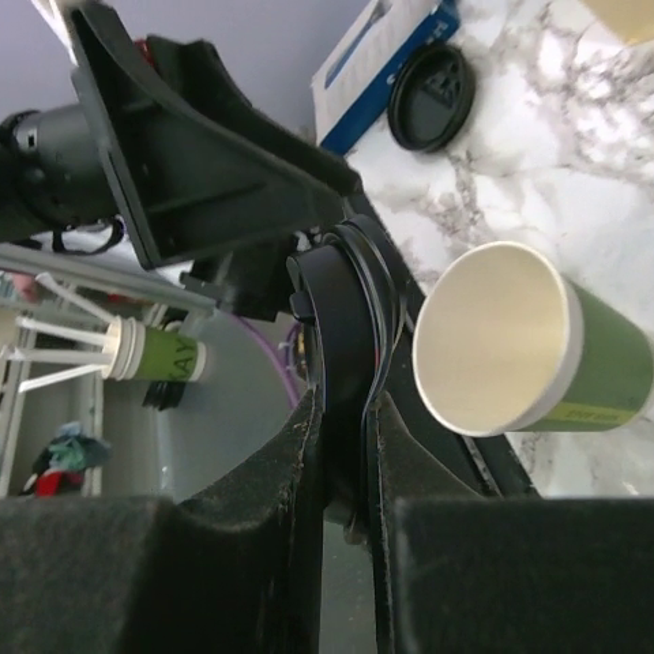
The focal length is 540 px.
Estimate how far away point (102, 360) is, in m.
0.73
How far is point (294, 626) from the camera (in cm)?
6.9
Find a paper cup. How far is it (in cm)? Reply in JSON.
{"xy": [519, 353], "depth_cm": 29.0}
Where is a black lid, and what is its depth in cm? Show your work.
Location: (433, 87)
Edges: (411, 149), (452, 47)
Apparent span = √((452 - 411)² + (149 - 47)²) = 110 px
Real span ≈ 8.9 cm
Depth = focal length · real span / apparent span = 540 · 8.9 / 110 = 43.7 cm
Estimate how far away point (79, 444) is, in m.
2.08
